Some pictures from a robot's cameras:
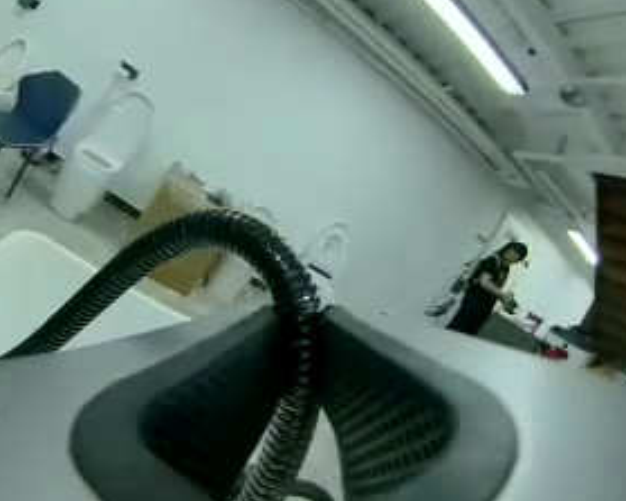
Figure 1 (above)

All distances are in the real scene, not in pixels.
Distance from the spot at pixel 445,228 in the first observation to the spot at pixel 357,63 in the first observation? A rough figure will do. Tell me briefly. Roughly 2.1 metres in a straight line.
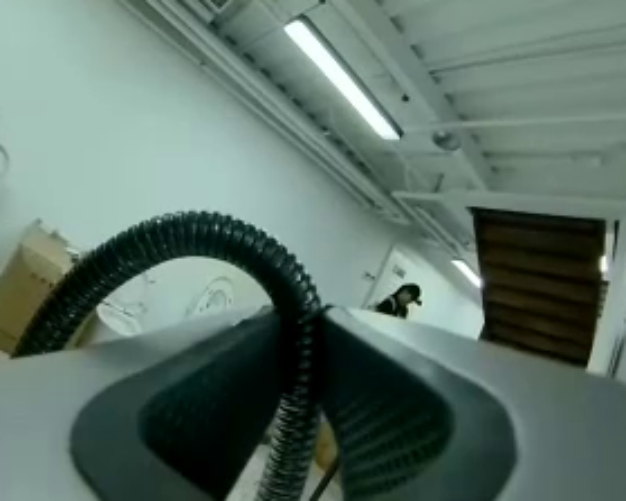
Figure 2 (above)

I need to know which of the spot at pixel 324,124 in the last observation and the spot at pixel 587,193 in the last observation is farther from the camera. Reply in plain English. The spot at pixel 324,124 in the last observation, by depth.
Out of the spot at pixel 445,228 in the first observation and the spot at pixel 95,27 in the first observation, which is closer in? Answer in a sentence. The closer one is the spot at pixel 95,27 in the first observation.
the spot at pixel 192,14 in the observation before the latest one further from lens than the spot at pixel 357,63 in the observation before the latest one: nope
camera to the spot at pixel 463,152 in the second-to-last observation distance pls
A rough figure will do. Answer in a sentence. I'd say 3.6 metres.
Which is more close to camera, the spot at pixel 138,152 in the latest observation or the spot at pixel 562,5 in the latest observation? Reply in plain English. Looks like the spot at pixel 562,5 in the latest observation.
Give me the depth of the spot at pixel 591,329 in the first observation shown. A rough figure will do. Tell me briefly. 3.6 metres from the camera.
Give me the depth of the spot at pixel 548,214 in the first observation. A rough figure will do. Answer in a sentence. The depth is 4.3 metres.
